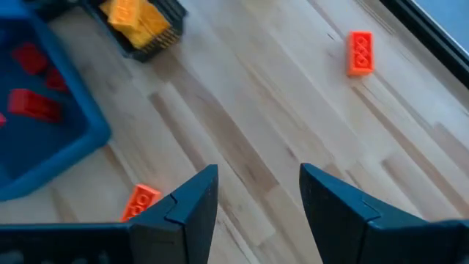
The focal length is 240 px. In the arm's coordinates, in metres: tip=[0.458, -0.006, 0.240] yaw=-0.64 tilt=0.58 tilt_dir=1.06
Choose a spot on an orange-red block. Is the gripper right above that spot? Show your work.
Orange-red block: at (28, 103)
Going straight down, the gripper lands at: (260, 181)
Gap right in the picture ≈ -0.308 m
Gap up in the picture ≈ 0.099 m
Picture right, in the arm's axes = (cos(yaw), sin(yaw)) = (cos(-0.64), sin(-0.64)) = (0.802, -0.597)
Picture up, in the arm's axes = (-sin(yaw), cos(yaw)) = (0.597, 0.802)
Move = gap right · picture right + gap up · picture up = -0.308 · (0.802, -0.597) + 0.099 · (0.597, 0.802) = (-0.188, 0.263) m
New position = tip + move = (0.458, -0.006) + (-0.188, 0.263) = (0.270, 0.257) m
Distance to move = √((-0.188)² + 0.263²) = 0.323 m
Lined up (within 0.02 m)? 0.323 ≥ 0.02, so no
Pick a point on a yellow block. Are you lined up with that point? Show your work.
Yellow block: at (127, 13)
Going straight down, the gripper lands at: (260, 181)
Gap right in the picture ≈ -0.196 m
Gap up in the picture ≈ 0.247 m
Picture right, in the arm's axes = (cos(yaw), sin(yaw)) = (cos(-0.64), sin(-0.64)) = (0.802, -0.597)
Picture up, in the arm's axes = (-sin(yaw), cos(yaw)) = (0.597, 0.802)
Move = gap right · picture right + gap up · picture up = -0.196 · (0.802, -0.597) + 0.247 · (0.597, 0.802) = (-0.010, 0.315) m
New position = tip + move = (0.458, -0.006) + (-0.010, 0.315) = (0.448, 0.309) m
Distance to move = √((-0.010)² + 0.315²) = 0.315 m
Lined up (within 0.02 m)? 0.315 ≥ 0.02, so no
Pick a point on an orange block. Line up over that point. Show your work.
Orange block: at (360, 65)
Going straight down, the gripper lands at: (260, 181)
Gap right in the picture ≈ 0.154 m
Gap up in the picture ≈ 0.170 m
Picture right, in the arm's axes = (cos(yaw), sin(yaw)) = (cos(-0.64), sin(-0.64)) = (0.802, -0.597)
Picture up, in the arm's axes = (-sin(yaw), cos(yaw)) = (0.597, 0.802)
Move = gap right · picture right + gap up · picture up = 0.154 · (0.802, -0.597) + 0.170 · (0.597, 0.802) = (0.225, 0.044) m
New position = tip + move = (0.458, -0.006) + (0.225, 0.044) = (0.683, 0.038) m
Distance to move = √(0.225² + 0.044²) = 0.229 m
Lined up before moving (within 0.02 m)? 0.229 ≥ 0.02, so no
